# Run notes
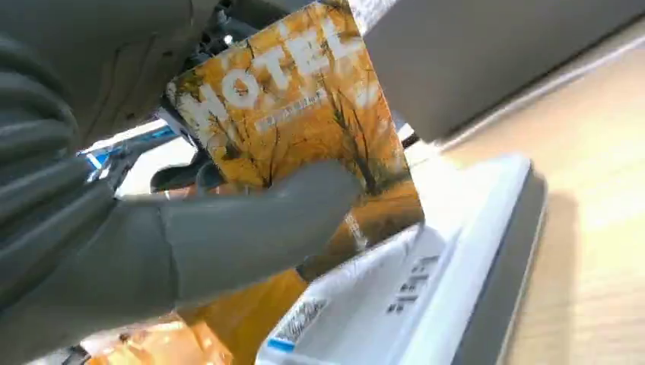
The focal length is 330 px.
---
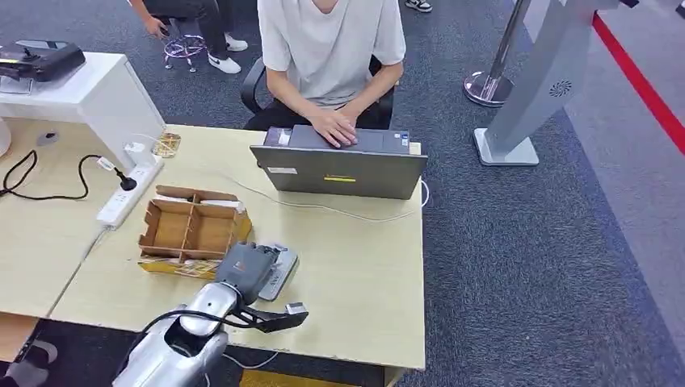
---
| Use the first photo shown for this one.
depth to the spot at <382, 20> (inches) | 11.1 |
